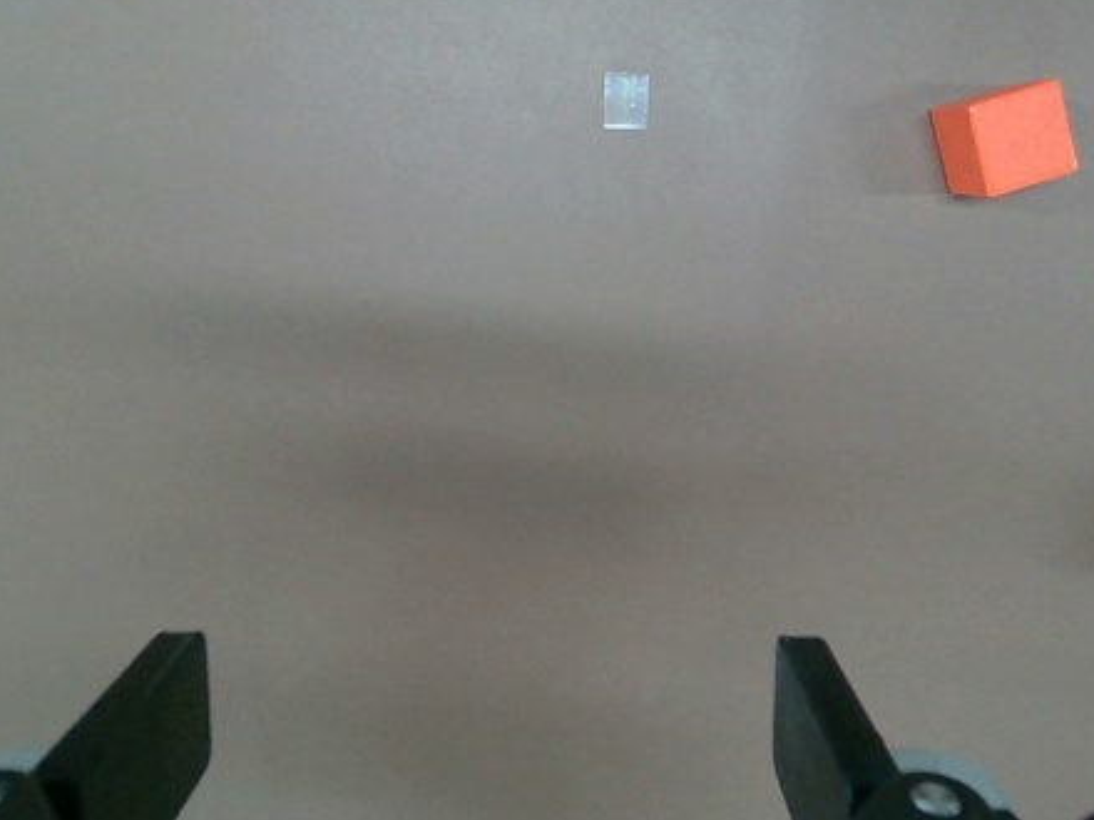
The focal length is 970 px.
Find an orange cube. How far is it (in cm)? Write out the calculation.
Pixel: (1008, 140)
Opposite edges: (994, 93), (1018, 189)
Apparent size = sqrt((1018 - 994)**2 + (189 - 93)**2) = 99 px
True size ~ 5.1 cm
Distance from the camera = focal length * true size / apparent size = 970 * 5.1 / 99 = 50.0 cm
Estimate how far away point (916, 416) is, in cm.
55.5
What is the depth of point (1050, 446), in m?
0.560
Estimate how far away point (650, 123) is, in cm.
52.8
